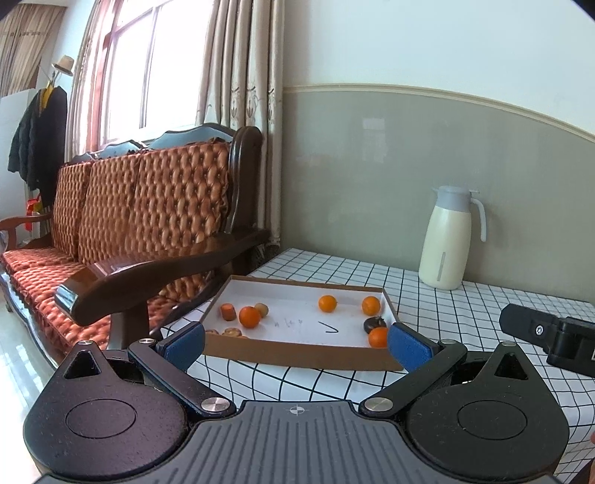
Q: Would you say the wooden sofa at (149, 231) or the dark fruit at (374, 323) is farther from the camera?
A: The wooden sofa, it's more distant.
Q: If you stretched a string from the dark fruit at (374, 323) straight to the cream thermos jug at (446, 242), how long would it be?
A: About 34 cm.
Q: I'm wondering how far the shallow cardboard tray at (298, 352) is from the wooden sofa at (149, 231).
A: Around 79 cm.
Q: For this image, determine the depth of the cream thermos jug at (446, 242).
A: Its depth is about 65 cm.
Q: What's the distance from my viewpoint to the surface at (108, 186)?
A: 105 cm, roughly.
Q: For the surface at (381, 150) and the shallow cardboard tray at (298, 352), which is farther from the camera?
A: I'd go with the surface at (381, 150).
